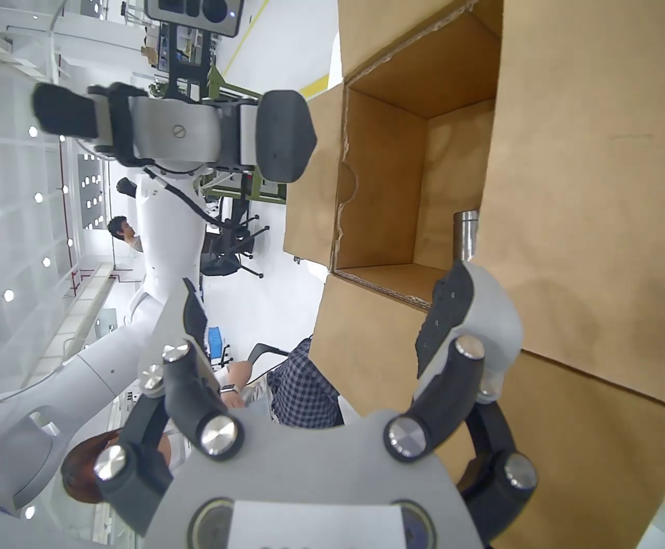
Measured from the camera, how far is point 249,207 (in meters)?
2.972

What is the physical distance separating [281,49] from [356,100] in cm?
281.4

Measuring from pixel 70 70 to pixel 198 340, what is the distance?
7293mm

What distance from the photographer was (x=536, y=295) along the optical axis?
13.2 centimetres

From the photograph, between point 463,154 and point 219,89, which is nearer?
point 463,154

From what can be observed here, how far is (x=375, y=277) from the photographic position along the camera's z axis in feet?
0.964

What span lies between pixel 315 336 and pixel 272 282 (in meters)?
2.289

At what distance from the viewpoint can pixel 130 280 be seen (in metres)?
5.277

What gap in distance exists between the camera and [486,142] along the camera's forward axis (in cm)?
28.9

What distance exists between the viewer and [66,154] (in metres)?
4.633

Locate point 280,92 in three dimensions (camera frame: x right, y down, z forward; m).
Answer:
(-0.028, -0.109, 0.154)

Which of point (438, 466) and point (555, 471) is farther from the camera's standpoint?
point (555, 471)

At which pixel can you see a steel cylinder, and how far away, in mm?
[464,234], 272 mm

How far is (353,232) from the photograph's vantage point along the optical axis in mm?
334

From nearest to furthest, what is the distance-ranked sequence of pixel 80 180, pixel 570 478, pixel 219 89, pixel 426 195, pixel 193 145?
pixel 570 478
pixel 193 145
pixel 426 195
pixel 219 89
pixel 80 180

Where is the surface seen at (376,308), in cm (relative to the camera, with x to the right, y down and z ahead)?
(5.1, 4.3, 24.4)

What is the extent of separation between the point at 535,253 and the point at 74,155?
724.0 cm

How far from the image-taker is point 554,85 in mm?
118
